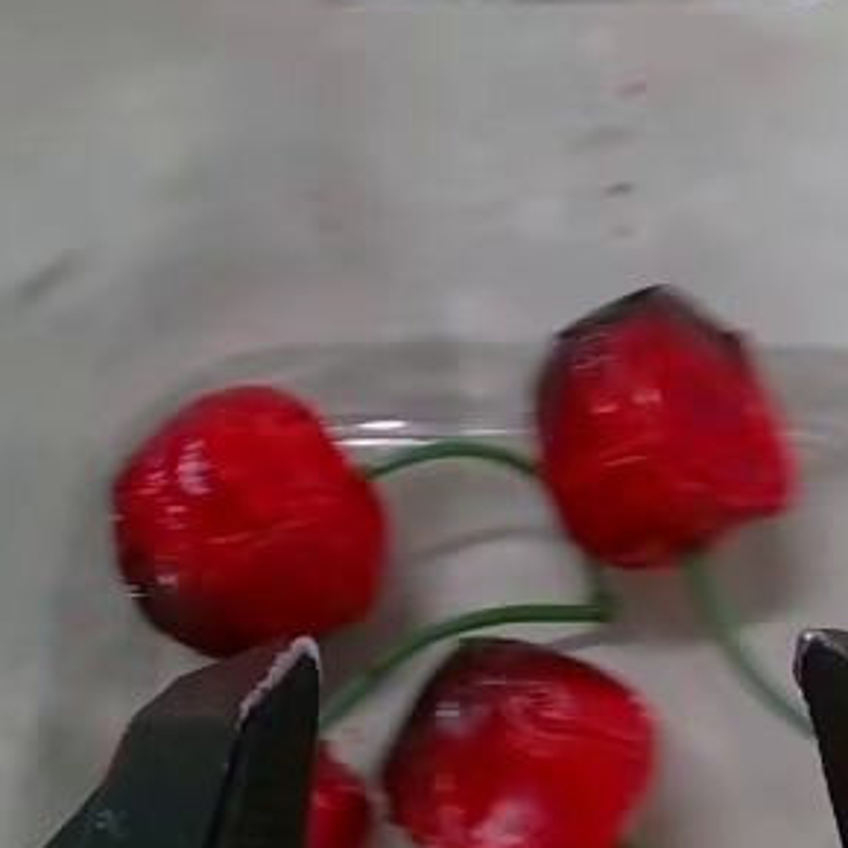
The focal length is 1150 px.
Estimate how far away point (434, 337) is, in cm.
14.8
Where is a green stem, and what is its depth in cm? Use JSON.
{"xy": [592, 612], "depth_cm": 14.1}
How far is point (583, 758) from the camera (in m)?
0.127
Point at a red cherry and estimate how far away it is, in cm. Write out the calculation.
Position in the image: (247, 524)
Edges: (117, 547), (371, 488)
Span in the image = √((371 - 117)² + (547 - 488)²) = 261 px
Real span ≈ 3.1 cm
Distance = focal length × real span / span in the image = 1150 × 3.1 / 261 = 13.7 cm
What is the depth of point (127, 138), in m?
0.159
